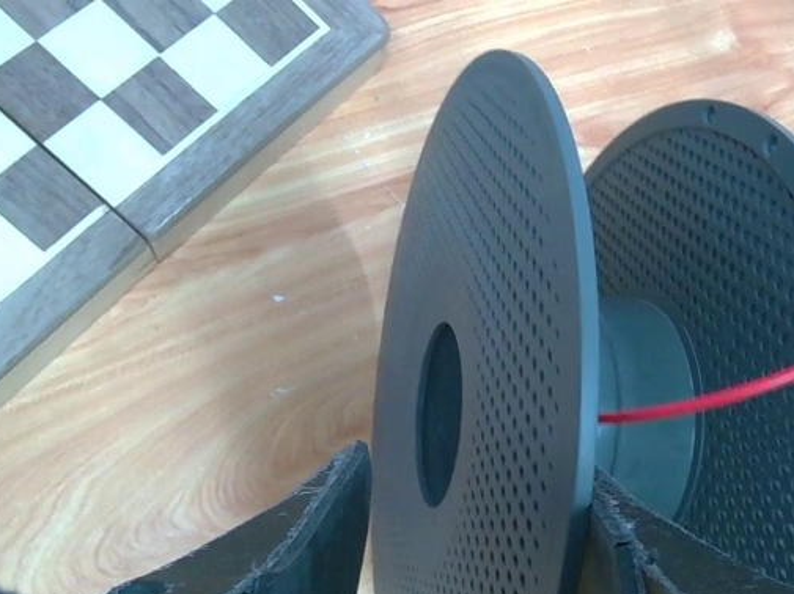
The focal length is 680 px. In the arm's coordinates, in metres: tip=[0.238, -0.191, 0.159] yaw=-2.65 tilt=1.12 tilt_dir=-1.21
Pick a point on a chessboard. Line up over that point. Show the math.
Chessboard: at (27, 134)
Spot straight below the gripper: (458, 464)
Gap right in the image ≈ -0.135 m
Gap up in the image ≈ 0.125 m
Image right, in the arm's axes = (cos(yaw), sin(yaw)) = (cos(-2.65), sin(-2.65)) = (-0.882, -0.472)
Image up, in the arm's axes = (-sin(yaw), cos(yaw)) = (0.472, -0.882)
Move = gap right · image right + gap up · image up = -0.135 · (-0.882, -0.472) + 0.125 · (0.472, -0.882) = (0.178, -0.047) m
Target = tip + move = (0.238, -0.191) + (0.178, -0.047) = (0.416, -0.238) m
Distance to move = √(0.178² + (-0.047)²) = 0.184 m
Lined up before the move (within 0.02 m)? 0.184 ≥ 0.02, so no
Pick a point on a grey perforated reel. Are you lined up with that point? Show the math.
Grey perforated reel: at (532, 344)
Spot straight below the gripper: (458, 464)
Gap right in the image ≈ 0.006 m
Gap up in the image ≈ 0.021 m
Image right, in the arm's axes = (cos(yaw), sin(yaw)) = (cos(-2.65), sin(-2.65)) = (-0.882, -0.472)
Image up, in the arm's axes = (-sin(yaw), cos(yaw)) = (0.472, -0.882)
Move = gap right · image right + gap up · image up = 0.006 · (-0.882, -0.472) + 0.021 · (0.472, -0.882) = (0.005, -0.021) m
Target = tip + move = (0.238, -0.191) + (0.005, -0.021) = (0.243, -0.212) m
Distance to move = √(0.005² + (-0.021)²) = 0.022 m
Lined up (within 0.02 m)? 0.022 ≥ 0.02, so no
